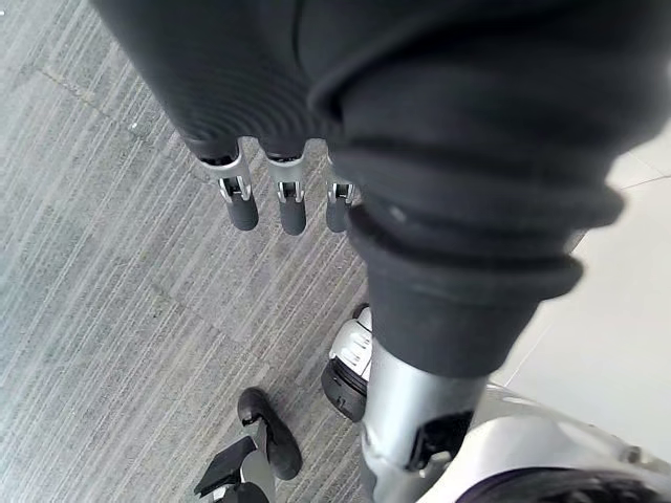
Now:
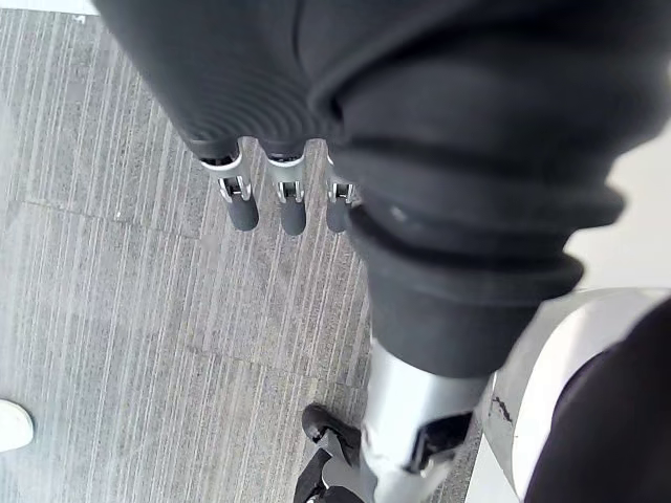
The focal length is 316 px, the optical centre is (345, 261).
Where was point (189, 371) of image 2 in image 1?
[146, 309]
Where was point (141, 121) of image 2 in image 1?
hidden
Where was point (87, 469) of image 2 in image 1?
[6, 363]
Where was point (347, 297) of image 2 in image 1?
[329, 301]
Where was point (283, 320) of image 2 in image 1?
[259, 298]
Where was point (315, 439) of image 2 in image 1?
[244, 422]
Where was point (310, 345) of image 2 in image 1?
[276, 332]
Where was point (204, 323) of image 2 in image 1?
[180, 269]
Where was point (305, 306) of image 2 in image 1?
[286, 293]
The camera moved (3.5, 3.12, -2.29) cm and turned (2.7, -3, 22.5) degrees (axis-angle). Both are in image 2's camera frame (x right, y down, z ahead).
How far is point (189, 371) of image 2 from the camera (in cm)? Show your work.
In image 1: (146, 309)
Lens distortion: small
With the camera's turn undone = (146, 309) rotated by (-2.7, 3, -22.5) degrees = (201, 391)
Disparity in y = 391 - 371 = 20 px
Pixels from centre = 391 - 261 = 130 px
Depth = (focal length * move down - pixels from centre * move ahead) / disparity = (316 * 3.12 - 130 * (-2.29)) / 20 = (985.92 - (-297.7)) / 20 = 1283.62 / 20 = 64.2 cm
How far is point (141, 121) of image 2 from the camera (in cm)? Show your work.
In image 1: hidden, so can't triangulate
Estimated depth ≈ 60.5 cm
